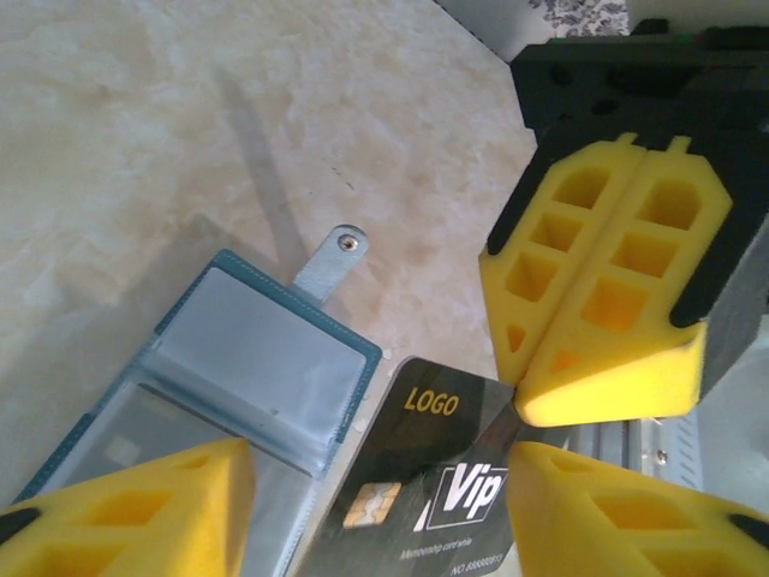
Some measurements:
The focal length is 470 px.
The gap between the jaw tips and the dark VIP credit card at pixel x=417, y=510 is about 11 mm.
